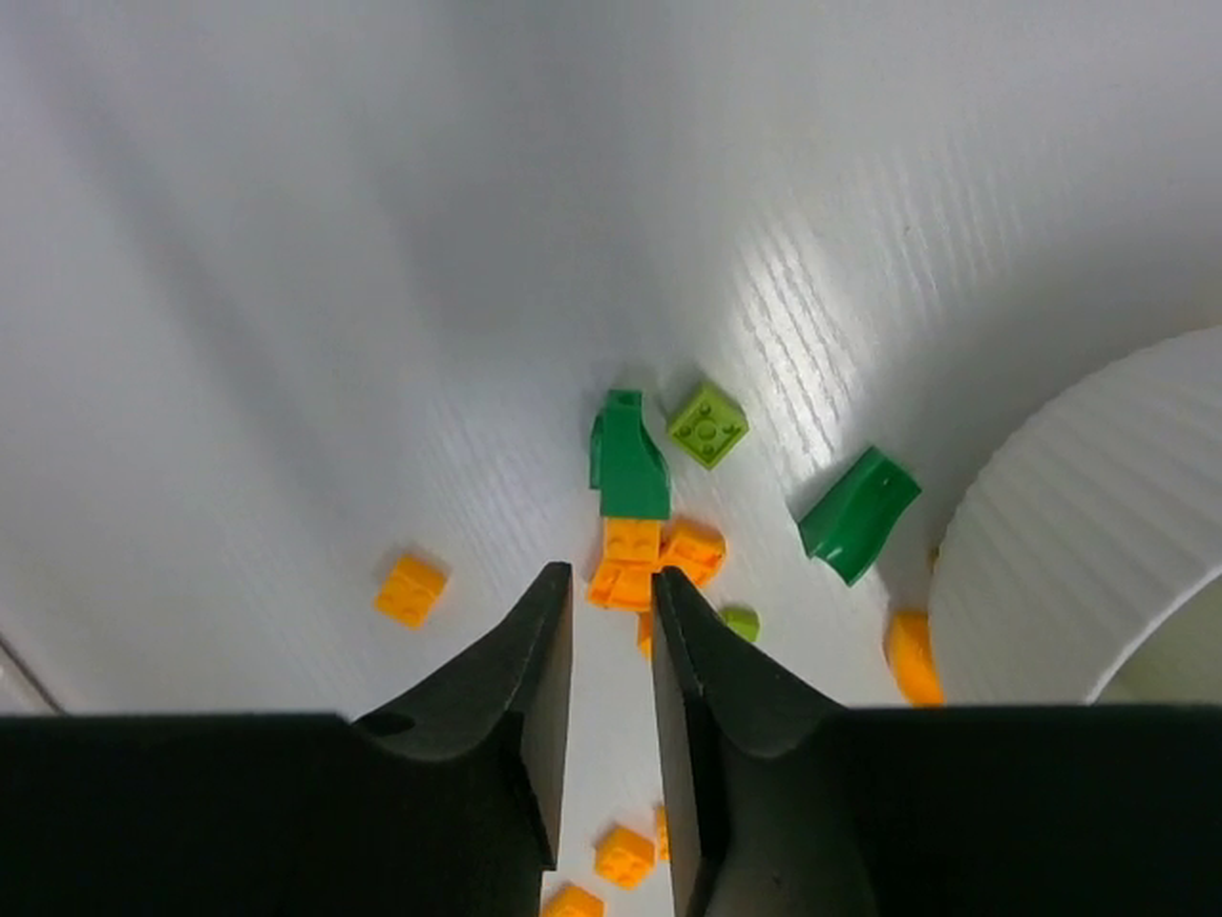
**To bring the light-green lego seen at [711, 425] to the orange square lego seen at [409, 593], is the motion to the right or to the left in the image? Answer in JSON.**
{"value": "left"}

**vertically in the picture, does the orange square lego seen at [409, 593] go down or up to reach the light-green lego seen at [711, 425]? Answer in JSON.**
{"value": "up"}

